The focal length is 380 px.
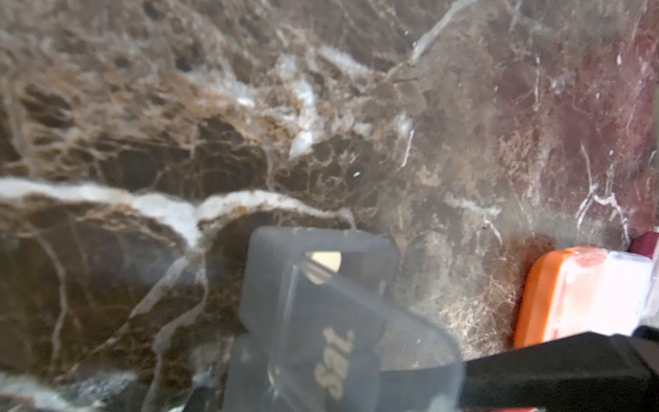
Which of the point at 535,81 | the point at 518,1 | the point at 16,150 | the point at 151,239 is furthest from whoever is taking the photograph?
the point at 535,81

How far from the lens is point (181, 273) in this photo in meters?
0.088

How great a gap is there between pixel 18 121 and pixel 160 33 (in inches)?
1.24

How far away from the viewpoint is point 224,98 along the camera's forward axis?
0.087 meters

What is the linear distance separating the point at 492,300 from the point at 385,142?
12.2 centimetres

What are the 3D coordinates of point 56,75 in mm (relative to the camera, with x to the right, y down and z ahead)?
(-51, -23, 63)

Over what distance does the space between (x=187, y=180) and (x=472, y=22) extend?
0.120 meters

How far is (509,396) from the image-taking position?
0.386 feet

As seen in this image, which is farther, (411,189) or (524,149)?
(524,149)

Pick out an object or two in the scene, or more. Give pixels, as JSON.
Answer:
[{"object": "translucent frosted plastic pillbox", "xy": [342, 354]}]

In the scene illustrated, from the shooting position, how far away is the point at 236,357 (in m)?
0.101

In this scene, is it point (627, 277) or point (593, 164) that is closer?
point (593, 164)

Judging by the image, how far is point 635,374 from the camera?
0.379 feet

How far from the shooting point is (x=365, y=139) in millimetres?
122

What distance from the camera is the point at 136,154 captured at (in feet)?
0.247

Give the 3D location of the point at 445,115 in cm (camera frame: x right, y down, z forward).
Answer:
(4.2, -3.2, 14.9)

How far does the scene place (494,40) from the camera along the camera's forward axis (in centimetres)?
16.1

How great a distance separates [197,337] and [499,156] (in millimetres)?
148
